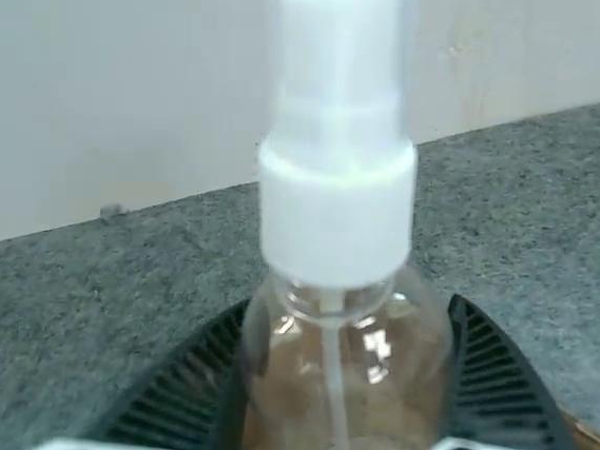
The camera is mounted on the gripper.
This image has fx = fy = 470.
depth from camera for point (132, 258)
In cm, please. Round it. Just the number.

24

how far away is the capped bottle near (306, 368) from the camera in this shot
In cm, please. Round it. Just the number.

10

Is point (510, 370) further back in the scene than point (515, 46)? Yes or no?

no

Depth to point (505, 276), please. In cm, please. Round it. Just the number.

20

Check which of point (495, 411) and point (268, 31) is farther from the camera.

point (268, 31)

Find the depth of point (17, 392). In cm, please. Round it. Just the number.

19

